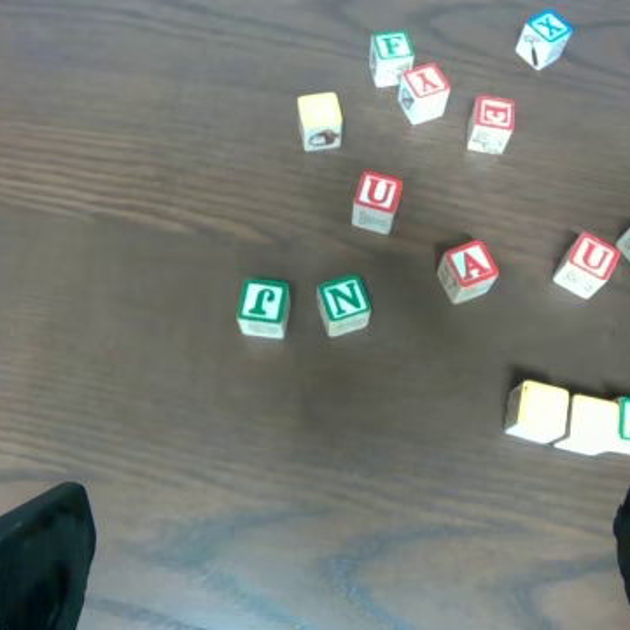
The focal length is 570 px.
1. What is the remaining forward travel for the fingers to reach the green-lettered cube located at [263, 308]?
about 27 centimetres
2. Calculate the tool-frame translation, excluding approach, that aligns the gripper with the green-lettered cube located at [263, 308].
left: 6 centimetres, then down: 9 centimetres
